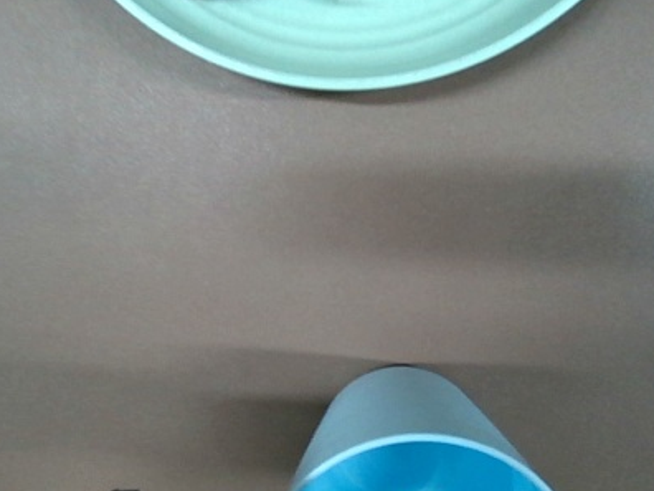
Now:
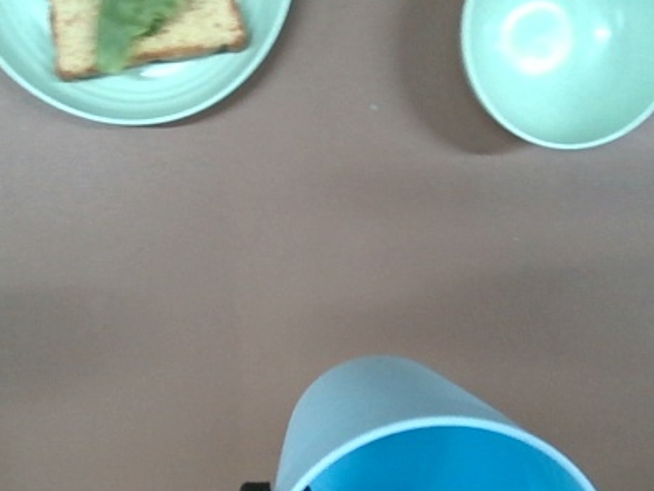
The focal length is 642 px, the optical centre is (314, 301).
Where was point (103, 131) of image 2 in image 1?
[249, 101]
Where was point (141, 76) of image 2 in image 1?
[341, 0]
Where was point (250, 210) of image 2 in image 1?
[511, 279]
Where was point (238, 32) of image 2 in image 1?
out of view
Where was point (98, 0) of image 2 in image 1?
out of view
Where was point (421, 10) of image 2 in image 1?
out of view
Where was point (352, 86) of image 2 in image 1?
out of view
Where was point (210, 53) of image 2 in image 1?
out of view
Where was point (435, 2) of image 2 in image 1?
out of view
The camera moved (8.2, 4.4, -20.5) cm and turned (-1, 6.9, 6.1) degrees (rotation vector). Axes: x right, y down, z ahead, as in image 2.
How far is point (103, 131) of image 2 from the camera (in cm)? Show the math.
Same point in image 1: (249, 101)
Lens distortion: small
With the camera's turn undone = (249, 101) rotated by (1, -6.9, -6.1) degrees = (147, 97)
Disparity in x = 147 − 103 = 44 px
Pixels from centre = 147 − 314 = -167 px
Depth = (focal length × move right − pixels from centre × move ahead) / disparity = (642 × 8.2 − (-167) × (-20.5)) / 44 = (5264.4 − 3423.5) / 44 = 1840.9 / 44 = 41.8 cm
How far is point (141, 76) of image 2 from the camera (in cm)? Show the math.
Same point in image 1: (341, 0)
Lens distortion: small
With the camera's turn undone = (341, 0) rotated by (1, -6.9, -6.1) degrees = (230, -12)
Disparity in x = 230 − 141 = 89 px
Pixels from centre = 230 − 314 = -84 px
Depth = (focal length × move right − pixels from centre × move ahead) / disparity = (642 × 8.2 − (-84) × (-20.5)) / 89 = (5264.4 − 1722) / 89 = 3542.4 / 89 = 39.8 cm
